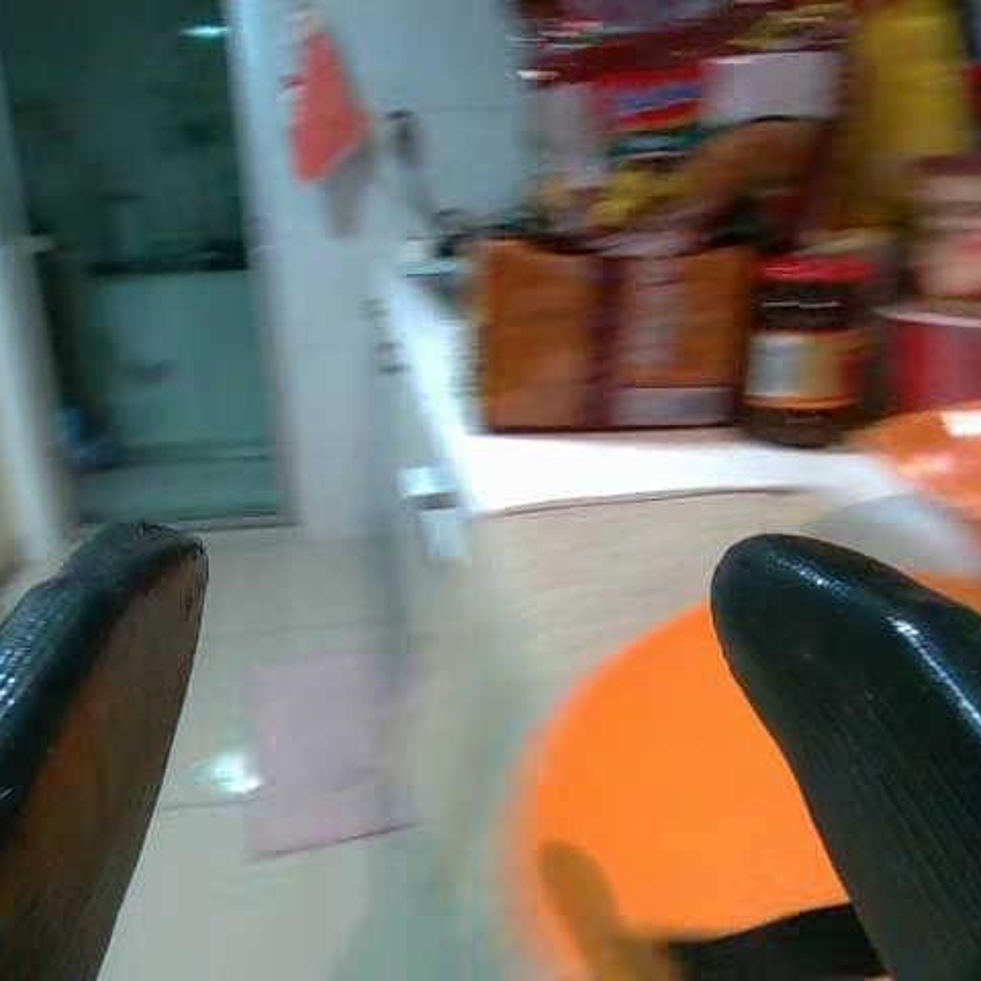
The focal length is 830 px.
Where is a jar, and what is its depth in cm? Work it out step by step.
Location: (808, 348)
Edges: (798, 446), (818, 255)
Apparent size = √((818 - 798)² + (446 - 255)²) = 192 px
Physical size ≈ 11.2 cm
Distance from the camera = focal length · physical size / apparent size = 830 · 11.2 / 192 = 48.4 cm
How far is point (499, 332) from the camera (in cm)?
52.6
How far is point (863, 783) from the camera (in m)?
0.07
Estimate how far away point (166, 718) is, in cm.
8.7
